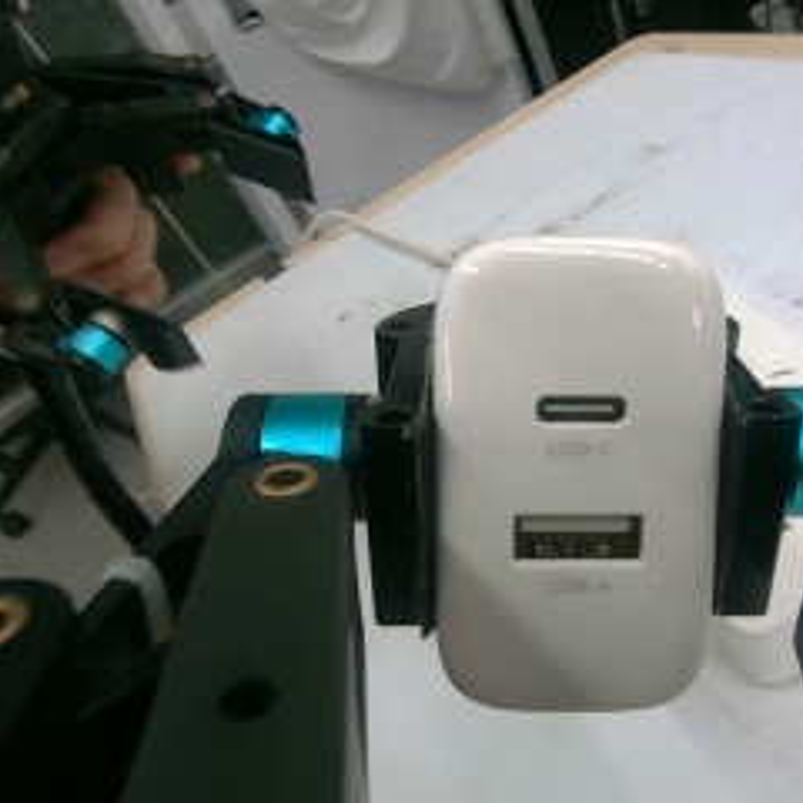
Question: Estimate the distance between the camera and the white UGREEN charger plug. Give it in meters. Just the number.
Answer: 0.086

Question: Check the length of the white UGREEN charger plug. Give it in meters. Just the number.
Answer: 0.059

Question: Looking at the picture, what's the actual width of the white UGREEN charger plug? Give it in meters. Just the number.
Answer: 0.034

